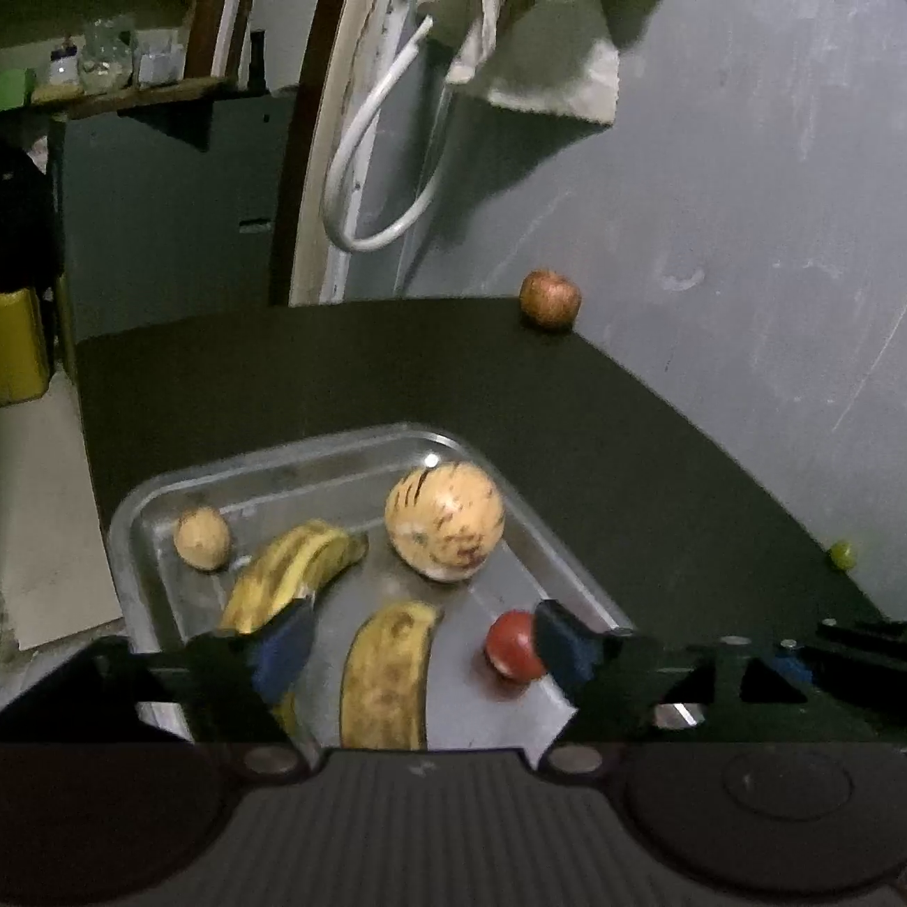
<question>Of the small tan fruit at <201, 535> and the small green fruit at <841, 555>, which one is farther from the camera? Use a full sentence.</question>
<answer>Of the small green fruit at <841, 555> and the small tan fruit at <201, 535>, the one with the larger depth is the small green fruit.</answer>
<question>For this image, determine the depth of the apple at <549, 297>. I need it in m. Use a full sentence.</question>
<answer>The camera sees the apple at <549, 297> at a depth of 0.483 m.</answer>
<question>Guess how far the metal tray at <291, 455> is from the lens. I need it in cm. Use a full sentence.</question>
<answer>The distance between the lens and the metal tray at <291, 455> is 26.6 cm.</answer>
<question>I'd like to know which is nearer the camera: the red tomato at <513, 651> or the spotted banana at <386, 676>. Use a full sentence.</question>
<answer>Comparing the red tomato at <513, 651> with the spotted banana at <386, 676>, the nearer to the camera is the spotted banana.</answer>
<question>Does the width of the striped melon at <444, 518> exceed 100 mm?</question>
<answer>Nope</answer>
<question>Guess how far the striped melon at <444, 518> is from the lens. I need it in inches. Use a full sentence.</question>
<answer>The estimated depth of the striped melon at <444, 518> from the camera is 8.6 in.</answer>
